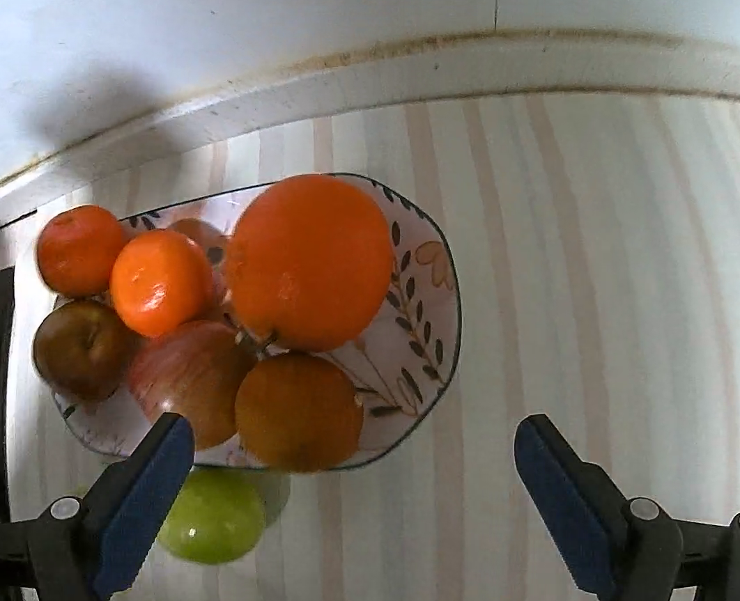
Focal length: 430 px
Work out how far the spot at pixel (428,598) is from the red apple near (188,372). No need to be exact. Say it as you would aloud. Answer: seven inches
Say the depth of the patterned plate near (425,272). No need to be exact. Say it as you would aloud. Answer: nine inches
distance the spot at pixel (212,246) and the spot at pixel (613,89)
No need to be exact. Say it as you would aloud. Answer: twelve inches
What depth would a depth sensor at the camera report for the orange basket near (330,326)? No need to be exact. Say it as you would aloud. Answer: can't see any orange basket
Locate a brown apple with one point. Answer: (79,349)
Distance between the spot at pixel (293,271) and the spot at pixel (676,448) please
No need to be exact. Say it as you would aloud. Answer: nine inches
